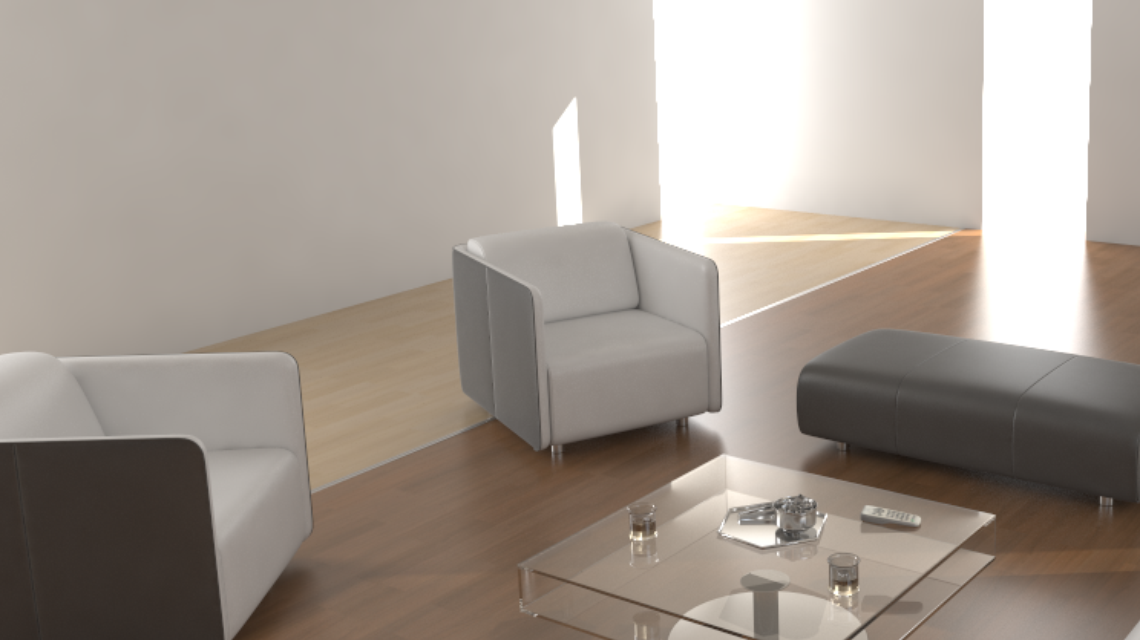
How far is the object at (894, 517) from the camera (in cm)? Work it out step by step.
Endpoints: (861, 512), (921, 523)
True size ≈ 16.3 cm
Size in the image = √((921 − 861)² + (523 − 512)²) = 61 px
Focal length ≈ 1360 px
Depth = focal length × true size ÷ size in the image = 1360 × 16.3 ÷ 61 = 363.4 cm
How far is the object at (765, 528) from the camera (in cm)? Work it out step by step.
Endpoints: (724, 517), (821, 534)
True size ≈ 26.1 cm
Size in the image = √((821 − 724)² + (534 − 517)²) = 98 px
Depth = focal length × true size ÷ size in the image = 1360 × 26.1 ÷ 98 = 362.2 cm
